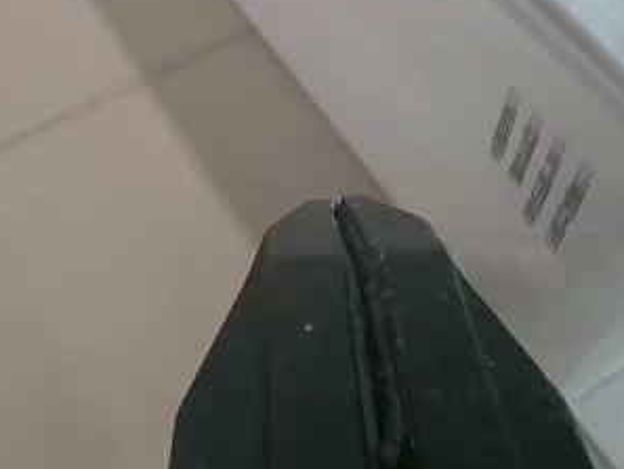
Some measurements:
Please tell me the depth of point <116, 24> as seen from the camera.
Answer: 24.9 cm
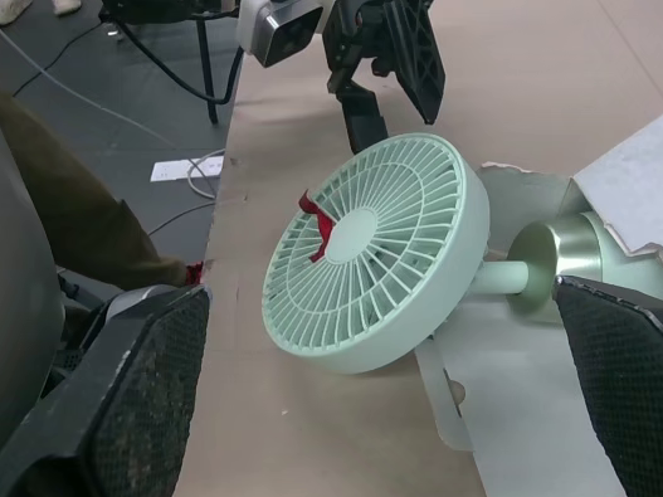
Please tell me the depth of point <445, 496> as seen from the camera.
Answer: 24.5 cm
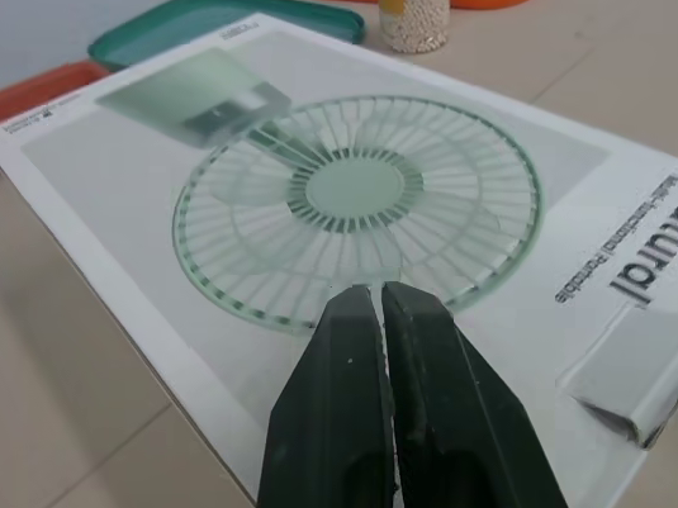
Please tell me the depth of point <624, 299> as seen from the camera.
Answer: 11.8 cm
